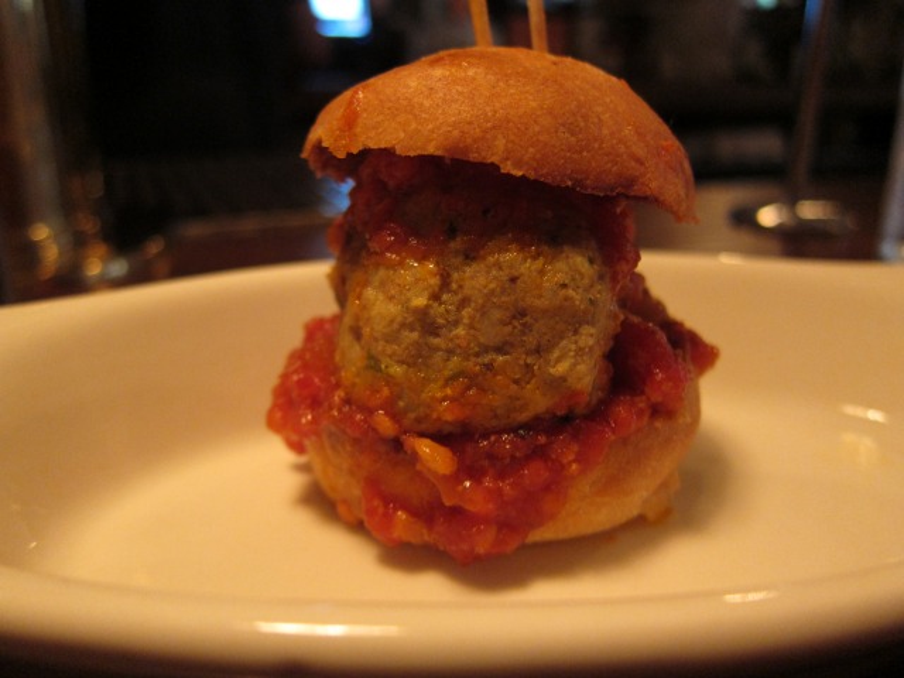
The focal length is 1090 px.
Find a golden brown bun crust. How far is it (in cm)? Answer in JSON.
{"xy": [512, 123], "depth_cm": 15.9}
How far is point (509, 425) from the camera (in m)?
0.17
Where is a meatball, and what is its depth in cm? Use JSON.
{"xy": [472, 302], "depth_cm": 16.5}
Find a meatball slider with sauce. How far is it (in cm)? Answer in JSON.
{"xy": [493, 310], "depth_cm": 16.5}
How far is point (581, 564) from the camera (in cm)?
17.6
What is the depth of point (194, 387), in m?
0.22
